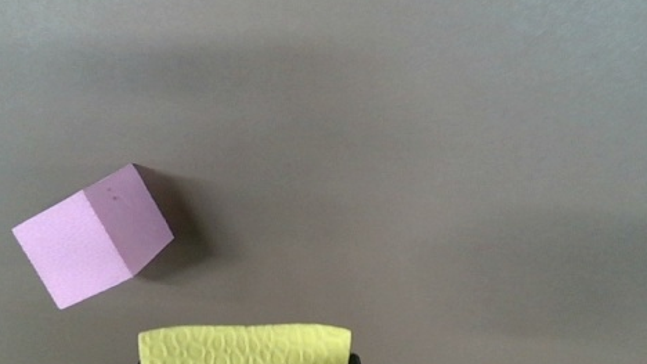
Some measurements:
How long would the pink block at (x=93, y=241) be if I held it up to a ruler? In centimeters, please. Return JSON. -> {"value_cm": 8.4}
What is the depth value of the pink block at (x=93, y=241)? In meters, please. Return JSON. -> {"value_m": 0.315}
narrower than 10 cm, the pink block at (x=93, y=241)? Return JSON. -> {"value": true}
